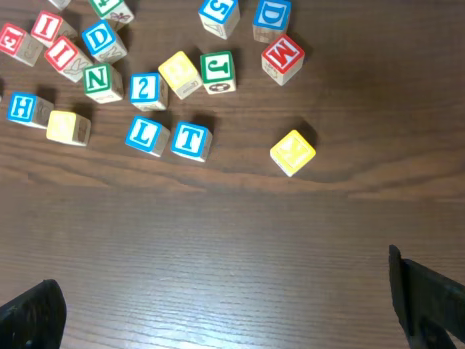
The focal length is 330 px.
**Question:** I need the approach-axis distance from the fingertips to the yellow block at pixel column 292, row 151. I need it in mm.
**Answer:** 204 mm

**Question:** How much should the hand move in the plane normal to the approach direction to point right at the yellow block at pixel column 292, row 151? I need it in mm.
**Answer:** 66 mm to the right, then 28 mm down

